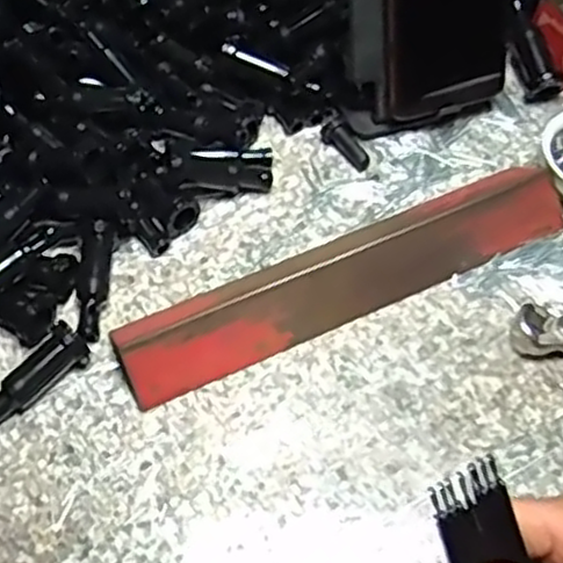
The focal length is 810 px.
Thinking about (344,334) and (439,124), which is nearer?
(344,334)

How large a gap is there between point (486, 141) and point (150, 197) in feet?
0.71

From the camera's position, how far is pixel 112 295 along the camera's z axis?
44.8cm

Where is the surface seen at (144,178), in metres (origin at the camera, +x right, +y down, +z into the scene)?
(-0.082, -0.062, 0.470)

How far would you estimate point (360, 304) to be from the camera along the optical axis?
1.452 feet

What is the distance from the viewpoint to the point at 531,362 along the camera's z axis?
0.44 meters

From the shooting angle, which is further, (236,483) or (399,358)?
(399,358)

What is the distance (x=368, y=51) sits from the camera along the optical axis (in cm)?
47.3

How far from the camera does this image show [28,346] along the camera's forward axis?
42.5cm

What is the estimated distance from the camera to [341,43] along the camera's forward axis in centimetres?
47.9

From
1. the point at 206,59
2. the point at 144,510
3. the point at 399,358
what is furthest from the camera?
the point at 206,59

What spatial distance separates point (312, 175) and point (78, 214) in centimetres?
14.6

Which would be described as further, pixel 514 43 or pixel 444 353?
pixel 514 43

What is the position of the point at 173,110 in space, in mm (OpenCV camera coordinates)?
(-68, -107, 494)

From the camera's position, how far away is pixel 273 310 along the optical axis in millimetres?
423

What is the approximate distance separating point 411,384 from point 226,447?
0.328ft

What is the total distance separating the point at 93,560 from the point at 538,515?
0.19 m

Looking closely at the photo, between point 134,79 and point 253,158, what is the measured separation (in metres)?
0.09

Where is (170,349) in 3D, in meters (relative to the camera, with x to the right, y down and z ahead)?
(-0.058, 0.034, 0.411)

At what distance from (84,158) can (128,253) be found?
0.06 m

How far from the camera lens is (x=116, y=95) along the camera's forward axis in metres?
0.49

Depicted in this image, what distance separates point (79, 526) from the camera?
1.254 ft

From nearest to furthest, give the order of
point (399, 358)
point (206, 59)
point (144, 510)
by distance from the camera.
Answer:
point (144, 510) → point (399, 358) → point (206, 59)
